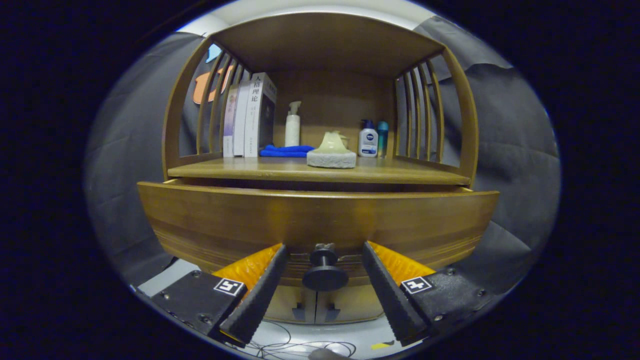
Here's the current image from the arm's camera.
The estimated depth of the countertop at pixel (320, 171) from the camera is 191 millimeters.
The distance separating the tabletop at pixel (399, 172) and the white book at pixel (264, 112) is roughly 378 millimeters.
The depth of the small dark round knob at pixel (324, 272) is 102 millimeters.
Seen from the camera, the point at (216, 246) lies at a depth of 140 millimeters.
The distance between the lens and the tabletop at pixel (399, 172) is 216 millimeters.
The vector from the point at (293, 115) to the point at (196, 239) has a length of 447 millimeters.
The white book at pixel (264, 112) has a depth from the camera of 379 millimeters.
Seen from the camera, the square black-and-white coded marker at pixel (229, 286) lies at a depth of 57 millimeters.
